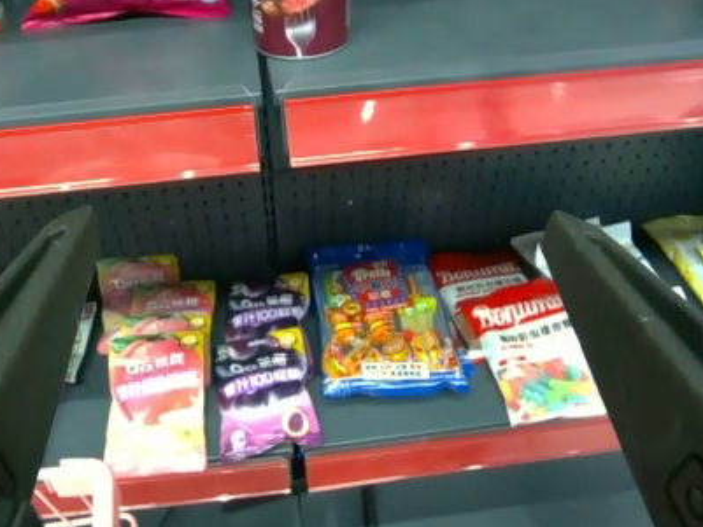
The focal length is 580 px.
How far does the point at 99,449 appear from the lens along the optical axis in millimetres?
598

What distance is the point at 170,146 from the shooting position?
32.3 centimetres

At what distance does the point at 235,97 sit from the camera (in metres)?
0.322

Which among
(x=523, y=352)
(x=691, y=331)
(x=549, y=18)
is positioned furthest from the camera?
(x=523, y=352)

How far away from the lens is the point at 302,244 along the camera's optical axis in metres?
0.796

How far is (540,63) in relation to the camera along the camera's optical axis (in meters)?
0.349

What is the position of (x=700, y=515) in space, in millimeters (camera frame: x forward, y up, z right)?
(87, -36, 49)

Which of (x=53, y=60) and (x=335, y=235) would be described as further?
(x=335, y=235)

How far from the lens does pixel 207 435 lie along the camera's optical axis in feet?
2.009

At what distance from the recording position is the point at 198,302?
0.734m

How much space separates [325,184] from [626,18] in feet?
1.314

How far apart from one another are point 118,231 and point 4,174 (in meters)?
0.415

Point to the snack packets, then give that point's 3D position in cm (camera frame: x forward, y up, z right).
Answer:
(379, 324), at (69.7, -7.5, 3.3)

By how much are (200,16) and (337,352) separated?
39.0 centimetres

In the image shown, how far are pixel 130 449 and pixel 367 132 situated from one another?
447mm

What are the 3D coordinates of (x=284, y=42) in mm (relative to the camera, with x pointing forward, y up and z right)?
(370, 145, -44)

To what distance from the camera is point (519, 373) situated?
2.199 feet

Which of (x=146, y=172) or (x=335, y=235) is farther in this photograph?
(x=335, y=235)
